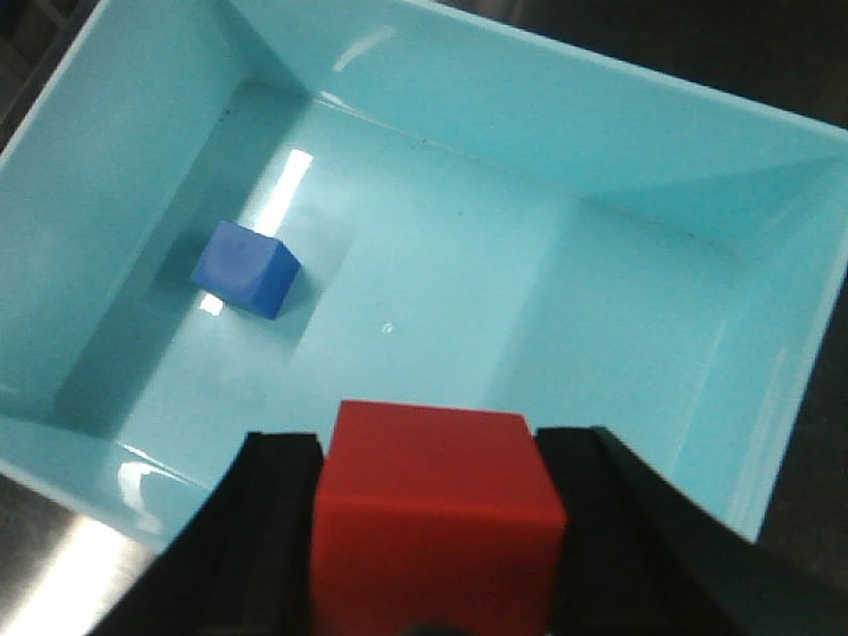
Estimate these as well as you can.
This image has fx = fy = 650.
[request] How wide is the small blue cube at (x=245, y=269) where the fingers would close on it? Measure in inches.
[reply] Approximately 2 in.
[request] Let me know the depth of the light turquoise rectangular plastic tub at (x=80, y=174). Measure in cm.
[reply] The depth is 31 cm.
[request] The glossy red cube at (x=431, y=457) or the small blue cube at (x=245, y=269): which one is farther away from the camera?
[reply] The small blue cube is the more distant one.
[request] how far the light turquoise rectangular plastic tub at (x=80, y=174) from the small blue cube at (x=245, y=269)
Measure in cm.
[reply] The distance is about 9 cm.
